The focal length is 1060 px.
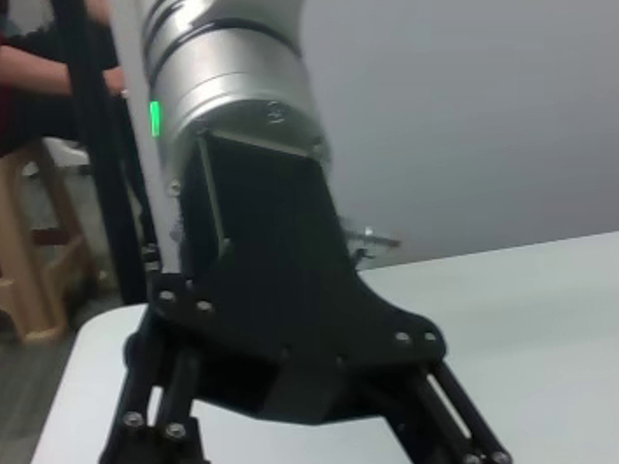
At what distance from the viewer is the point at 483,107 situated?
80.5cm

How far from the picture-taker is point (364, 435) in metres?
0.533

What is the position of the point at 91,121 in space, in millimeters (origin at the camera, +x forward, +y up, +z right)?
(1155, 117, -233)

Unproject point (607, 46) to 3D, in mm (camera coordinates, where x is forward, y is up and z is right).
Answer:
(792, 136, 220)

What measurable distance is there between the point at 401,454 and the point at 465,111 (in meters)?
0.362

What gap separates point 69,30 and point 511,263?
0.610m

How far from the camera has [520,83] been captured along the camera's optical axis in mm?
800

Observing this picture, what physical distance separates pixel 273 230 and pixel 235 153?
0.036 m

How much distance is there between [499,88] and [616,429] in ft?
1.181

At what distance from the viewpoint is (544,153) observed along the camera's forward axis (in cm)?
82.0

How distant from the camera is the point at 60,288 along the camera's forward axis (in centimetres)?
246.7

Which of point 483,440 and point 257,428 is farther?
point 257,428

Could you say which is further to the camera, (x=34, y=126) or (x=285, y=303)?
(x=34, y=126)

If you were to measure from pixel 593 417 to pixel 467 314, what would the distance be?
5.41 inches

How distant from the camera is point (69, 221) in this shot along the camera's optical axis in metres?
2.631

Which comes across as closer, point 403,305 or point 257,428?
point 257,428

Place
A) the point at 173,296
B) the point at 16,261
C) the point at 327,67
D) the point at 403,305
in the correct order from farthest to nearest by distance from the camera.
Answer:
the point at 16,261, the point at 327,67, the point at 403,305, the point at 173,296

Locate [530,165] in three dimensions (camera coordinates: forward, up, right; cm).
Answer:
(82.3, 5.1, 17.1)

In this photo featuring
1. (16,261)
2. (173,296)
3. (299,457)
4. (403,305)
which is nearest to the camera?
(173,296)

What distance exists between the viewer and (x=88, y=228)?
2806 mm

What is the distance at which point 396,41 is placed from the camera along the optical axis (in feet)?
2.558

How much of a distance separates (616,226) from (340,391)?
571 millimetres

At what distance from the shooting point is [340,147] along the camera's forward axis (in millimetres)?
805
